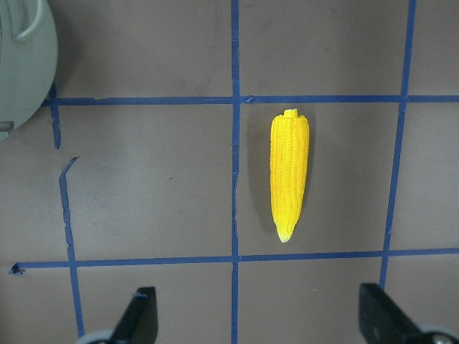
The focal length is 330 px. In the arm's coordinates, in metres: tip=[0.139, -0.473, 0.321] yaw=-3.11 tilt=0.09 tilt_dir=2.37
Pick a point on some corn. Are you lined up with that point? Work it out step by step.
Corn: at (289, 127)
Spot straight below the gripper: (227, 176)
Error right in the picture ≈ 0.079 m
Error up in the picture ≈ 0.070 m
Picture right, in the arm's axes = (cos(yaw), sin(yaw)) = (cos(-3.11), sin(-3.11)) = (-1.000, -0.032)
Picture up, in the arm's axes = (-sin(yaw), cos(yaw)) = (0.032, -1.000)
Move = error right × picture right + error up × picture up = 0.079 × (-1.000, -0.032) + 0.070 × (0.032, -1.000) = (-0.077, -0.073) m
Goal = tip + move = (0.139, -0.473) + (-0.077, -0.073) = (0.062, -0.546) m
Distance to move = √((-0.077)² + (-0.073)²) = 0.106 m
Lined up (within 0.02 m)? 0.106 ≥ 0.02, so no
